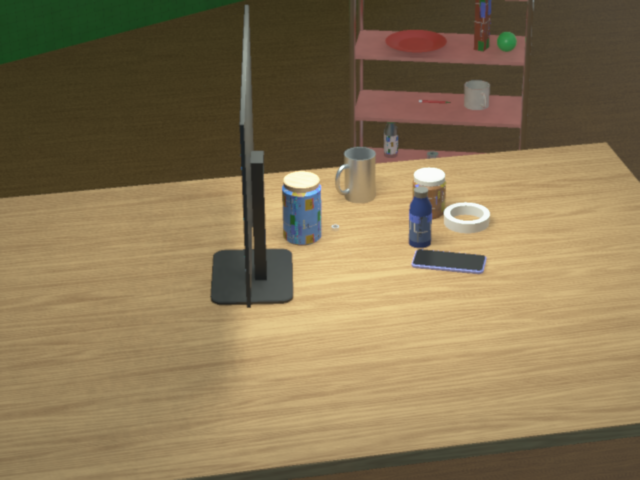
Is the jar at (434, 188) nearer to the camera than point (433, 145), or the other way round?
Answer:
jar at (434, 188)
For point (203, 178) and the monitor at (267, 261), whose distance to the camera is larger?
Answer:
point (203, 178)
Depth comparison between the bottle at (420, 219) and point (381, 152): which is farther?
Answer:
point (381, 152)
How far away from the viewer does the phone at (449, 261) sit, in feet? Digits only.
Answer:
10.8
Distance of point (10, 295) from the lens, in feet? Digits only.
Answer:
10.5
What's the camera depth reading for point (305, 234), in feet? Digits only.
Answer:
11.0
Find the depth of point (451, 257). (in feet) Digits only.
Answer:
10.9
